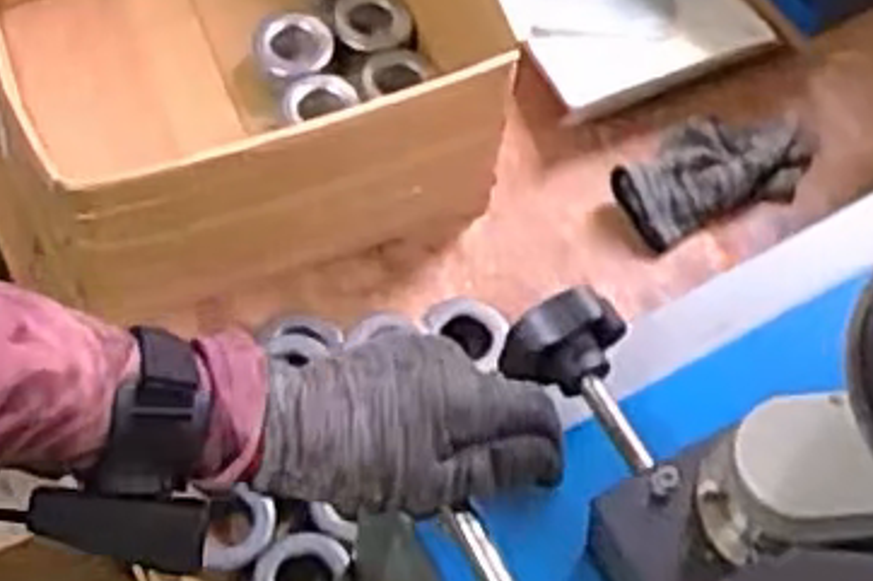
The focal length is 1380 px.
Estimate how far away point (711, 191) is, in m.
1.02
